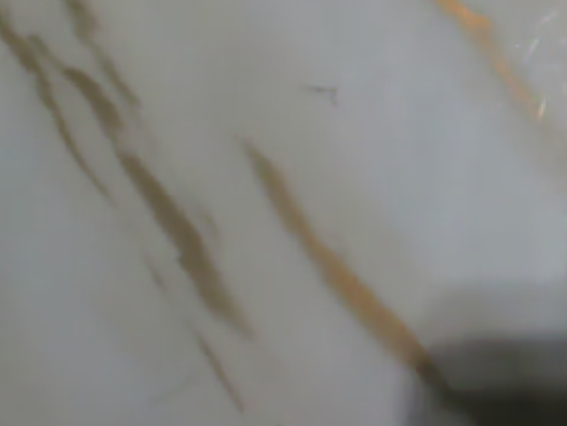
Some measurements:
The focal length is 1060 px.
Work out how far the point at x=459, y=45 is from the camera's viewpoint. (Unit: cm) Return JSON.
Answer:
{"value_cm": 23.9}
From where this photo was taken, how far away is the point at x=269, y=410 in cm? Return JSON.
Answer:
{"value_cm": 24.9}
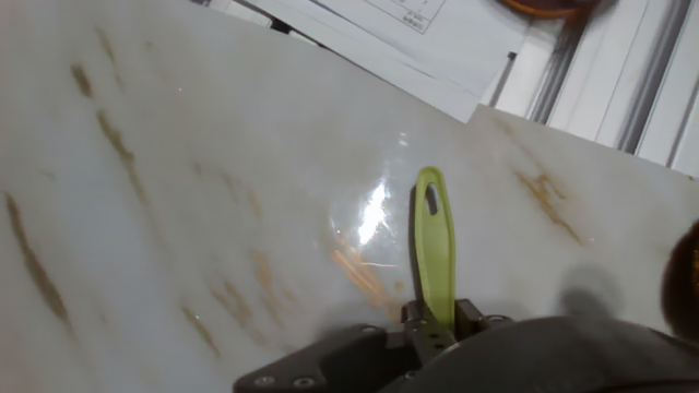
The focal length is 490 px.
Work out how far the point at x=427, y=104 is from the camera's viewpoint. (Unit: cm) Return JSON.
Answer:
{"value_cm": 24.6}
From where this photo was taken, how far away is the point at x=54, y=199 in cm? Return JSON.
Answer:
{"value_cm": 23.9}
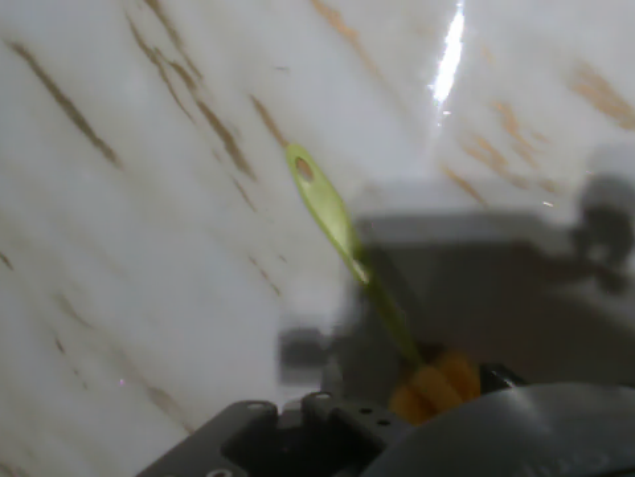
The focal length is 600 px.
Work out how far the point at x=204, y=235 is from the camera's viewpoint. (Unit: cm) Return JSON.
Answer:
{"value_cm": 32.8}
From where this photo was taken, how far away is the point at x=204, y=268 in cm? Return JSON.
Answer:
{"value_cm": 33.1}
